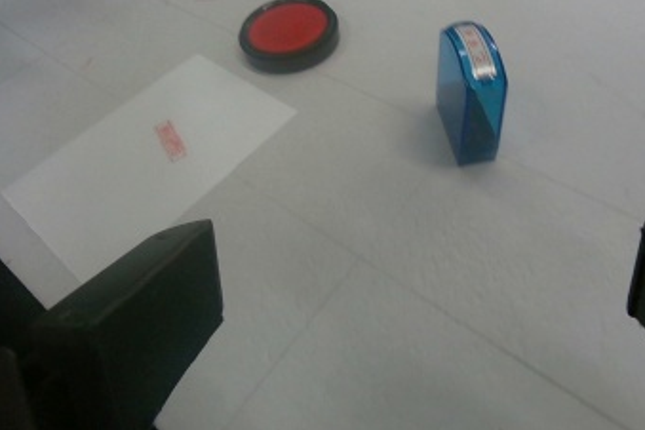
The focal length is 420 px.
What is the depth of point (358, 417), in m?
0.16
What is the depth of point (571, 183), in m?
0.21
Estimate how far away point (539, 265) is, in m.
0.19
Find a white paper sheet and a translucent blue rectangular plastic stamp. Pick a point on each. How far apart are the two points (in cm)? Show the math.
White paper sheet: pixel (115, 185), depth: about 23.8 cm
Translucent blue rectangular plastic stamp: pixel (470, 78), depth: about 18.4 cm
Gap across the image: about 20.0 cm
Depth gap = 23.8 - 18.4 = 5.4 cm
Total distance = sqrt(gap across the image^2 + depth gap^2) = sqrt(20.0^2 + 5.4^2) = 20.7 cm
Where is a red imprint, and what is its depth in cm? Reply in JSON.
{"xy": [168, 137], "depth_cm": 25.4}
